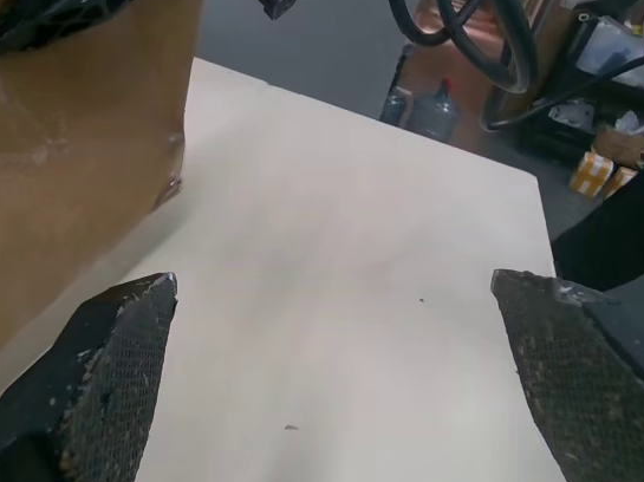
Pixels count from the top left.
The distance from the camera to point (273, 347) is 267 mm.
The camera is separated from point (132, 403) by 73 mm.
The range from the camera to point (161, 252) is 309 mm.
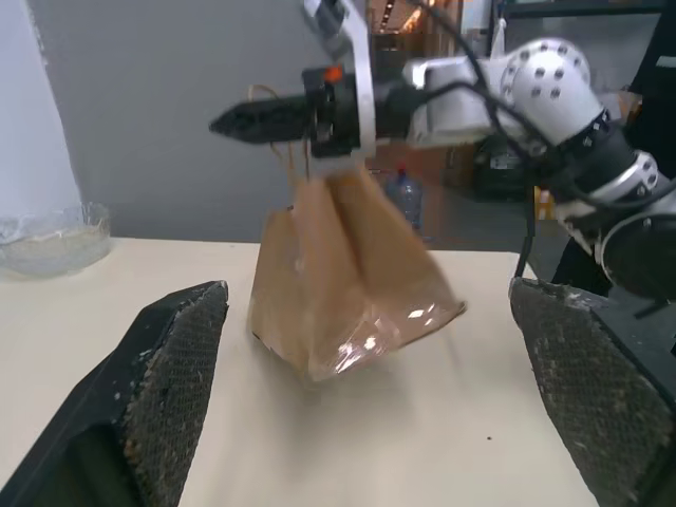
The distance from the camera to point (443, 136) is 296 mm.
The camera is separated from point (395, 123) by 293 mm.
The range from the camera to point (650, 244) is 275 mm.
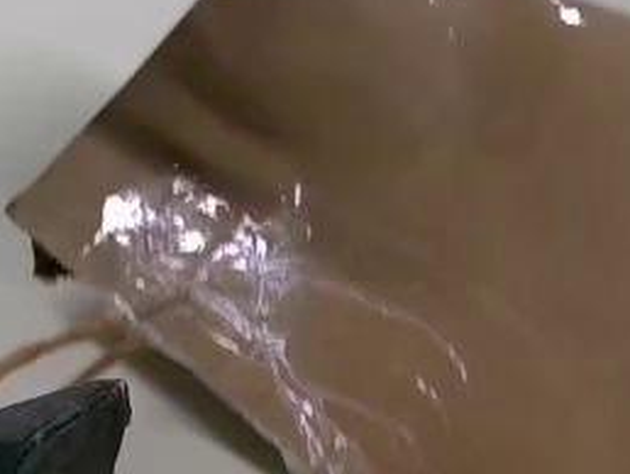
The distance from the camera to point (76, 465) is 86 mm.
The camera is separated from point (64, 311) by 311 mm.
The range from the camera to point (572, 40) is 233 mm.
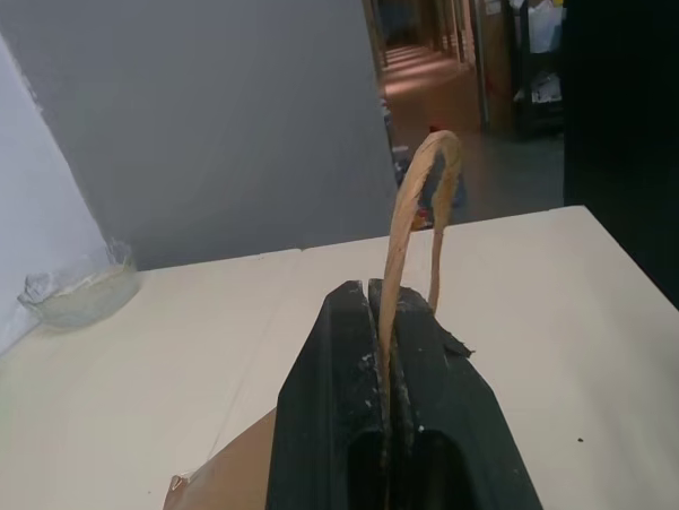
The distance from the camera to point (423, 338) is 71 mm.
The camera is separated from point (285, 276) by 604 mm.
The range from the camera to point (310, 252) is 652 mm.
